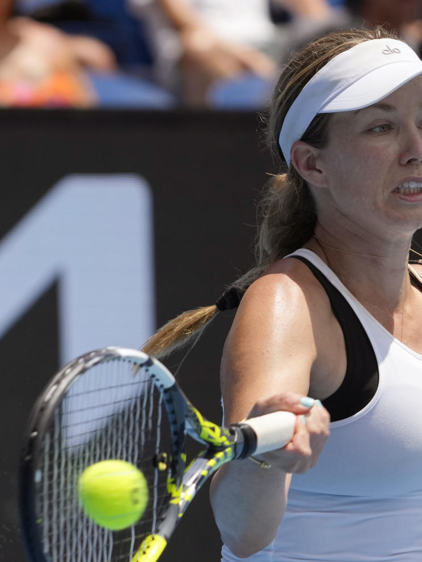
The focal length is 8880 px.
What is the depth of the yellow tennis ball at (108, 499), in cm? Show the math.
Endpoints: (112, 459), (112, 531)
Real span ≈ 6.8 cm
Apparent span = 531 - 459 = 72 px
Distance from the camera = focal length · real span / apparent span = 8880 · 6.8 / 72 = 838.7 cm
